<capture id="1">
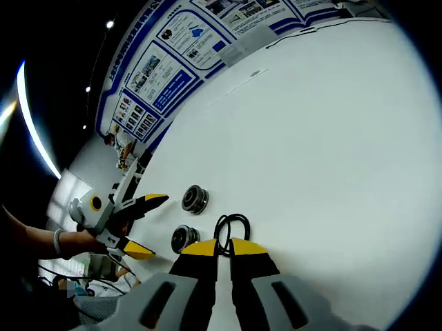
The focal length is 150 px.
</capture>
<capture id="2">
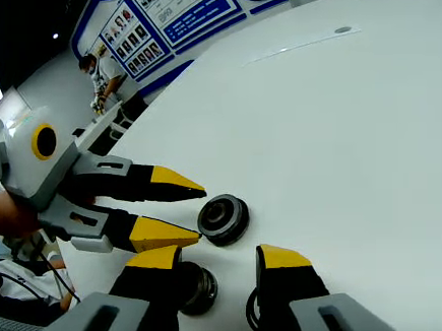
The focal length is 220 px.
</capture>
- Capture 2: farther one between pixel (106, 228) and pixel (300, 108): pixel (300, 108)
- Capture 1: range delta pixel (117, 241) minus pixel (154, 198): -0.085m
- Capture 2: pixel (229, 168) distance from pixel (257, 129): 0.062m
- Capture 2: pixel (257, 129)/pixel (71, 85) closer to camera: pixel (257, 129)
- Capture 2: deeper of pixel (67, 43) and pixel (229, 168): pixel (67, 43)
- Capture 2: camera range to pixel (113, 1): 2.084m
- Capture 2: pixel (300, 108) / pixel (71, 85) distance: 4.622m
